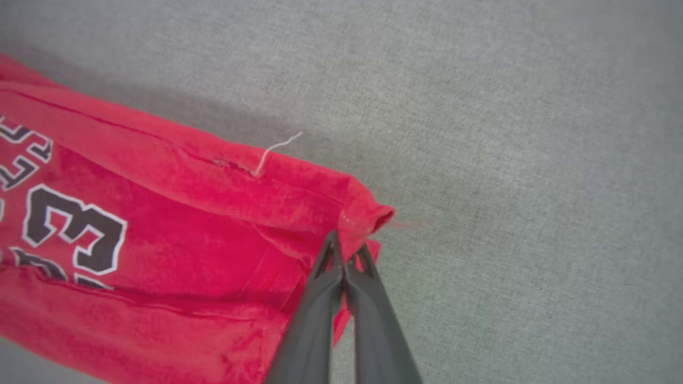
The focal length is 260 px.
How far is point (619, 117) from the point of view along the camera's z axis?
0.563 feet

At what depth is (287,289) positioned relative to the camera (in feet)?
0.495

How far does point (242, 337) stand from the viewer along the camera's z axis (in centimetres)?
14.6

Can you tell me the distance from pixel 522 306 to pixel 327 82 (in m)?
0.188

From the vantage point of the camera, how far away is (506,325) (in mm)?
161

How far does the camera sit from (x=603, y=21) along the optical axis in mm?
182

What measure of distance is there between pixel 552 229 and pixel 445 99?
10.7 cm

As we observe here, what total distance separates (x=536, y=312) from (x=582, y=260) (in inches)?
1.81

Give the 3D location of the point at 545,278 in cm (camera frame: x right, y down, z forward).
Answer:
(13.0, 5.5, 16.2)

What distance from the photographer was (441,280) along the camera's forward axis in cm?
16.2

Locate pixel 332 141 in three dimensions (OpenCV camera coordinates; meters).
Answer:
(-0.005, -0.032, 0.168)

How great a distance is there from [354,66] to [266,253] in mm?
131

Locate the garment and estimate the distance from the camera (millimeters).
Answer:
(160, 224), 159 millimeters

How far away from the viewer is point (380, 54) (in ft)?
0.571

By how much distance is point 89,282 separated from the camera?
160 mm
